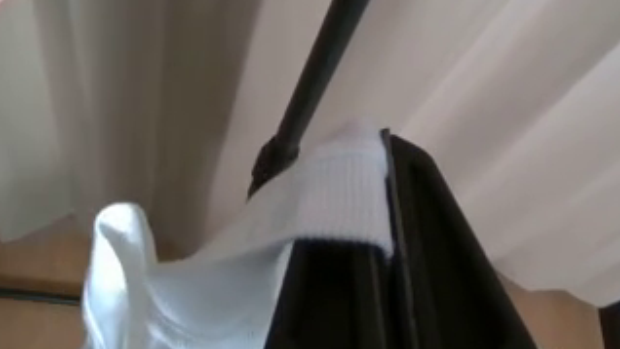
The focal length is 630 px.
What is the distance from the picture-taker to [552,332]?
1462 mm

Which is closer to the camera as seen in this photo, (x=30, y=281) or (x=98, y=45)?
(x=98, y=45)

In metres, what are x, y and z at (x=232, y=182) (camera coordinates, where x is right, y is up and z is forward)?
(-0.120, -0.013, 1.030)

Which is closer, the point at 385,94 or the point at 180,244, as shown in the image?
the point at 385,94

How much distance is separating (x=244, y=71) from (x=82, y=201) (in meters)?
0.547

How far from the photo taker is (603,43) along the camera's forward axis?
69.2cm

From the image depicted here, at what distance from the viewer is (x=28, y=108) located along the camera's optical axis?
903mm

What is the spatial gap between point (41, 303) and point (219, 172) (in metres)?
0.510

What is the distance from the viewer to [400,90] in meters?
0.793

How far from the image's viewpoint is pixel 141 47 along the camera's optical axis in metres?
0.800

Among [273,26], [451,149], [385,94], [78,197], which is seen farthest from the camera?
[78,197]

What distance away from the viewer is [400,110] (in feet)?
2.687

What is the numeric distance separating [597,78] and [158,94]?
58.7cm

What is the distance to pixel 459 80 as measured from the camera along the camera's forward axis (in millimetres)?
776

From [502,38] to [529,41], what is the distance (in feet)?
0.183

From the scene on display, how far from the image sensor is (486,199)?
3.433ft

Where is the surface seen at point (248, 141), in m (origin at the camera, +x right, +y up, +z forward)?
(-0.085, 0.047, 0.921)

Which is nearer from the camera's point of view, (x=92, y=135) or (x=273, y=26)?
(x=273, y=26)

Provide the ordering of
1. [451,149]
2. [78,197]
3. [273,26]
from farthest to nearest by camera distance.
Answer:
1. [78,197]
2. [451,149]
3. [273,26]

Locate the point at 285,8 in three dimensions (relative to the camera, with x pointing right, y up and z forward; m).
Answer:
(-0.023, 0.171, 0.661)

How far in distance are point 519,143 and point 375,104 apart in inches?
8.19

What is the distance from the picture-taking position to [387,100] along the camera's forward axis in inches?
32.37

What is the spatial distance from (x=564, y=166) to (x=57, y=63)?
0.736 meters
